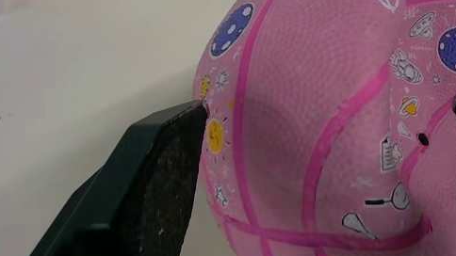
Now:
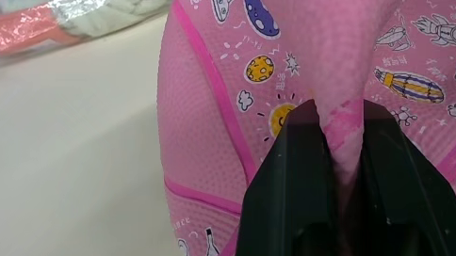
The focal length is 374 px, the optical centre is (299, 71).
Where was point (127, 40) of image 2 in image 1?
out of view
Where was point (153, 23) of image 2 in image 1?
out of view
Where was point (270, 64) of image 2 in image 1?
hidden
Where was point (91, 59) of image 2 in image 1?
[113, 0]
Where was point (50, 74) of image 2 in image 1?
[74, 9]
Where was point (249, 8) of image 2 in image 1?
out of view
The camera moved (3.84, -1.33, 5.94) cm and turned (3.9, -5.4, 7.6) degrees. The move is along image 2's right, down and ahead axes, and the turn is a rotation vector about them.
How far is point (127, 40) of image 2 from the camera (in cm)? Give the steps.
Same point in image 1: out of view, so can't triangulate
Estimated depth ≈ 40.1 cm
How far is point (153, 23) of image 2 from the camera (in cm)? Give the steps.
Same point in image 1: out of view, so can't triangulate
Estimated depth ≈ 42.1 cm
